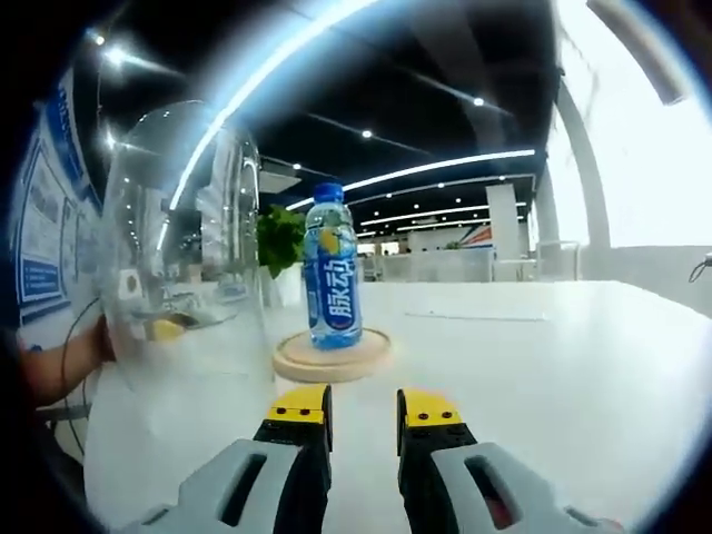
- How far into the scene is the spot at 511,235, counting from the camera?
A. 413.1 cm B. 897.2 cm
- A
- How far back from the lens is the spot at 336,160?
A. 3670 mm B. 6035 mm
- A
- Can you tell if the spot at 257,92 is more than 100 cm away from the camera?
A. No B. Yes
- B
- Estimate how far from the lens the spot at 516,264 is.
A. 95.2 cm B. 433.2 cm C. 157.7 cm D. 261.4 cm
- D
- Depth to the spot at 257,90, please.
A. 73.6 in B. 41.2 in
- A
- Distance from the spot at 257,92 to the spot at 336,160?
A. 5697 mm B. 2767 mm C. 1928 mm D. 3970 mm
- C
